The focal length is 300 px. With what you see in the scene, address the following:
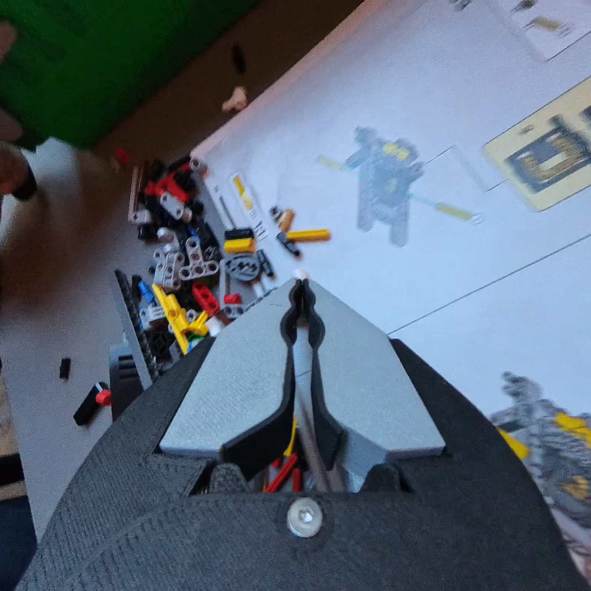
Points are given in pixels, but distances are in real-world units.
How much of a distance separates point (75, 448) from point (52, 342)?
89 mm

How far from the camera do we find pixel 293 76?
0.181 m

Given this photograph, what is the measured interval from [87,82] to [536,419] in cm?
30.1

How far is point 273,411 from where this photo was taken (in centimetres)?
7.1

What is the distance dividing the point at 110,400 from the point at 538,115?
0.898ft

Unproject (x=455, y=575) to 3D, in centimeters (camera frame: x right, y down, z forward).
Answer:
(2.3, 4.1, 4.1)

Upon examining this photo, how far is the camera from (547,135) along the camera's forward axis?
0.400 feet

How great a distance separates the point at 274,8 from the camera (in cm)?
19.2

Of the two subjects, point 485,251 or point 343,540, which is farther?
point 485,251

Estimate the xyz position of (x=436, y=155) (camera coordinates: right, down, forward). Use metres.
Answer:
(0.065, -0.063, 0.141)

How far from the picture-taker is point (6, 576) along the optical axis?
0.935ft

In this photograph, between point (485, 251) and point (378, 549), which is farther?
point (485, 251)

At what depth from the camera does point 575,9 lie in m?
0.125

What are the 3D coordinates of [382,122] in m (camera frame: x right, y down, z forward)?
(0.044, -0.086, 0.154)

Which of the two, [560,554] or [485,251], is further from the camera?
[485,251]

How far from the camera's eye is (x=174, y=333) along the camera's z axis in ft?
0.639

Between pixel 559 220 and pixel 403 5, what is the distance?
13.2cm

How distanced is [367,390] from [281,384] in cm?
2.3

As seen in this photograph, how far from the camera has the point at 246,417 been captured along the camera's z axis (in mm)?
70

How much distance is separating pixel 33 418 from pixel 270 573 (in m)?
0.315

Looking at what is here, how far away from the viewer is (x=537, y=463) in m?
0.096
